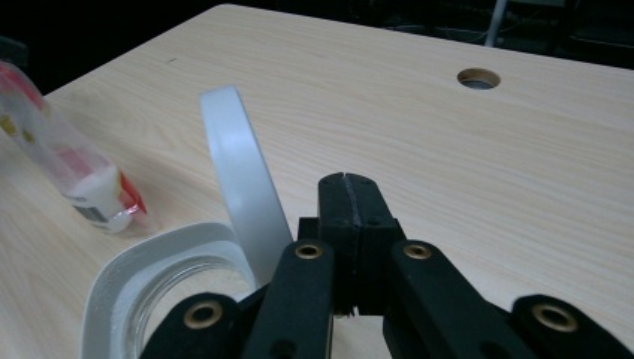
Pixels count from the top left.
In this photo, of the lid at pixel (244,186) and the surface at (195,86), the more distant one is the surface at (195,86).
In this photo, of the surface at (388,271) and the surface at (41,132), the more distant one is the surface at (41,132).
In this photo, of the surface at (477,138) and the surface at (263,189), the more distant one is the surface at (477,138).
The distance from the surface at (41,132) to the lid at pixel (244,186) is 0.177 m.
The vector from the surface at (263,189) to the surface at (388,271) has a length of 0.057 m.
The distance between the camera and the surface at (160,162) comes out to 0.358 m.
